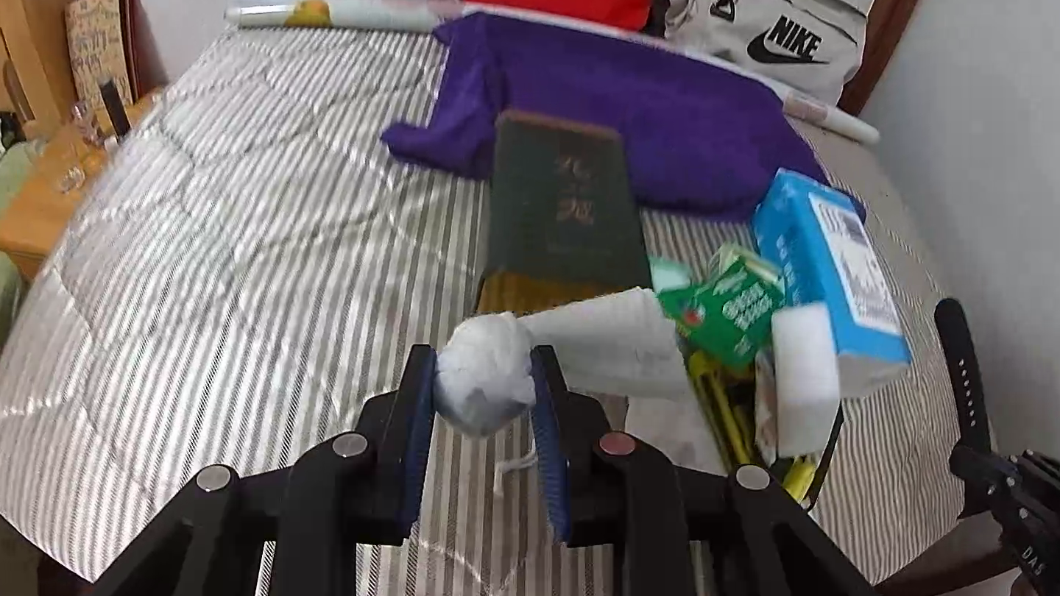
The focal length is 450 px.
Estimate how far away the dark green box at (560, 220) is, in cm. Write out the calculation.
Actual span: about 7.5 cm
Opposite edges: (489, 212), (642, 230)
Span in the image = sqrt((642 - 489)^2 + (230 - 212)^2) = 154 px
Depth = focal length * actual span / span in the image = 450 * 7.5 / 154 = 21.9 cm
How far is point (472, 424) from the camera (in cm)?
11.7
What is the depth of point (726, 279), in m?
0.229
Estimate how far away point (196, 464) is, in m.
0.165
